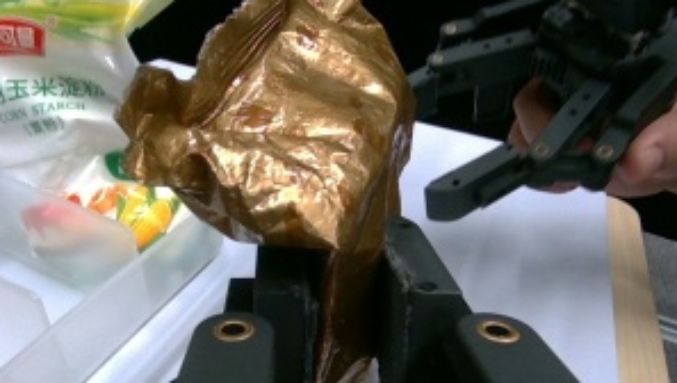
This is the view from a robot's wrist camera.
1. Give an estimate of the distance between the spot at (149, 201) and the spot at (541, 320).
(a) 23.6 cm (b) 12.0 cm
a
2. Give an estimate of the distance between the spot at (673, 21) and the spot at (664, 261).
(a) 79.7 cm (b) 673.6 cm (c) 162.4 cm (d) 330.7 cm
c
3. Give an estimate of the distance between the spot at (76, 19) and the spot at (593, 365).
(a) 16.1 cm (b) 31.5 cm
b
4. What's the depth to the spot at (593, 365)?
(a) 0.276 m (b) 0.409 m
a
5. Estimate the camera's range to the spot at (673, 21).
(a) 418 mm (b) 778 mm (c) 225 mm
c
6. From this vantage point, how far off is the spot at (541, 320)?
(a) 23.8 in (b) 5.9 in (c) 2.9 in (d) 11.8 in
d
